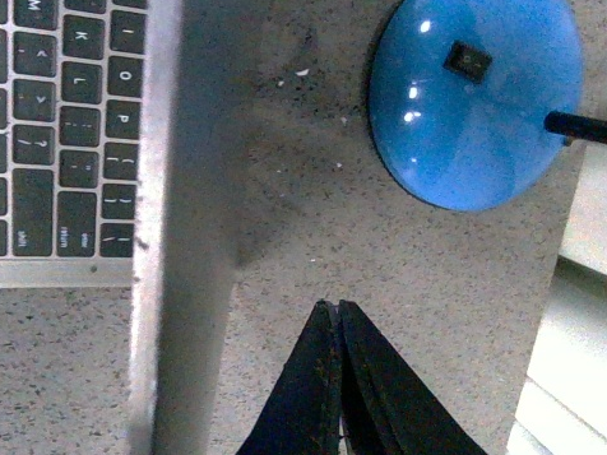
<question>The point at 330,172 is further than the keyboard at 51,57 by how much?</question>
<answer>2.8 inches</answer>
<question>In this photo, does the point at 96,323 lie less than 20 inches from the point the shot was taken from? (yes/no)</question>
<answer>yes</answer>
